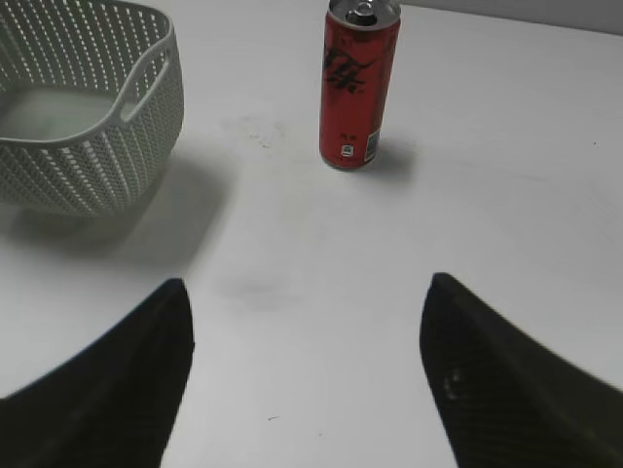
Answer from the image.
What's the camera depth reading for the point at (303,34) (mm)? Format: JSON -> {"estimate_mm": 578}
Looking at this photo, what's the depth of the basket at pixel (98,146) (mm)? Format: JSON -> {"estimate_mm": 285}
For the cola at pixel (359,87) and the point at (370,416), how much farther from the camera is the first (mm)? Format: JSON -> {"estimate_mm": 65}
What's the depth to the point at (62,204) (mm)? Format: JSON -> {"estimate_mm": 315}
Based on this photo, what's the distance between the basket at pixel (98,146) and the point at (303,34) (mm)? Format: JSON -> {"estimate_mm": 361}
